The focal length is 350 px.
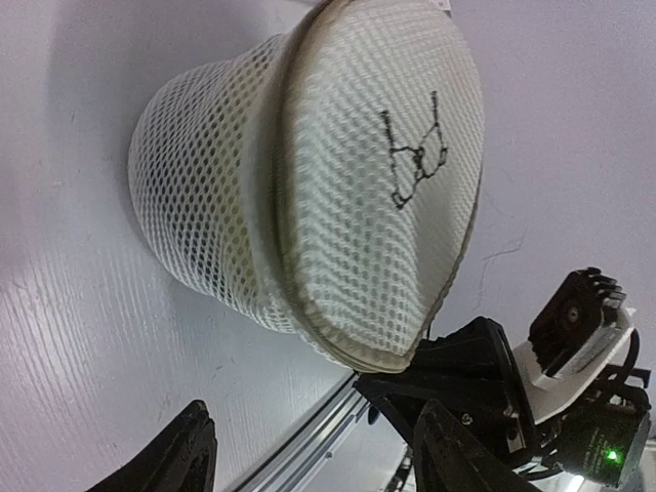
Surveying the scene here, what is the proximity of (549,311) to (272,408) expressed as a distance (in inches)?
10.78

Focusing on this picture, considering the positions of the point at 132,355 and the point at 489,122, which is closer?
the point at 132,355

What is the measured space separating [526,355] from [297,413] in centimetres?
28.4

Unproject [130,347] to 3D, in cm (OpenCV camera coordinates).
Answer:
(-11.5, 6.5, 18.5)

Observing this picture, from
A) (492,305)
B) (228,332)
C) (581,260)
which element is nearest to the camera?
(228,332)

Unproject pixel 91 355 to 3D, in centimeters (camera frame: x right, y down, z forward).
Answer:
(-12.9, 6.5, 16.2)

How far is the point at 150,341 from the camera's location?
19.8 centimetres

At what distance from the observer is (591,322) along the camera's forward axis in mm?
122

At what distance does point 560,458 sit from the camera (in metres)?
0.167

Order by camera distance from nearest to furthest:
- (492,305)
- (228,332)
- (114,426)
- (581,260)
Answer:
(114,426) < (228,332) < (581,260) < (492,305)

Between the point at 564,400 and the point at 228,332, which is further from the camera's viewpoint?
the point at 228,332

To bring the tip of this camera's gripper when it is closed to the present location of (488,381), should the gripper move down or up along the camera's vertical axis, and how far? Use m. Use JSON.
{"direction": "down", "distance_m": 0.022}

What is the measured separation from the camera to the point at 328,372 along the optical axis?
0.424 meters

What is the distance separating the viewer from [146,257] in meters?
0.192

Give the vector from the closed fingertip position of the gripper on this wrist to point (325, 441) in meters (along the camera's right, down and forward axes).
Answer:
(0.009, 0.216, 0.323)

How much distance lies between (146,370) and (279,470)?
0.740ft

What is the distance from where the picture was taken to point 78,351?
15.4 centimetres

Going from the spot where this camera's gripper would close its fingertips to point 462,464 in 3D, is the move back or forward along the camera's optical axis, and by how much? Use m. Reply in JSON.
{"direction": "back", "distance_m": 0.032}

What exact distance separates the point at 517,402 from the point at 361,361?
0.353 feet

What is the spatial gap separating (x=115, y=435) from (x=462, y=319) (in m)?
0.741

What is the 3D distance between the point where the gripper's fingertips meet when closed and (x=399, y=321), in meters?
0.063

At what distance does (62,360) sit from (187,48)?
20.1 cm

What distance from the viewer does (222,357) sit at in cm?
25.7

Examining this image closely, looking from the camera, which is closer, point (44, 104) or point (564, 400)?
point (44, 104)

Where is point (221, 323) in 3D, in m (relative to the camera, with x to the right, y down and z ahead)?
(-0.074, 0.063, 0.254)

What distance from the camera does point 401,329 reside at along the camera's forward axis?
0.474 feet

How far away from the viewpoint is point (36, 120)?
122 mm
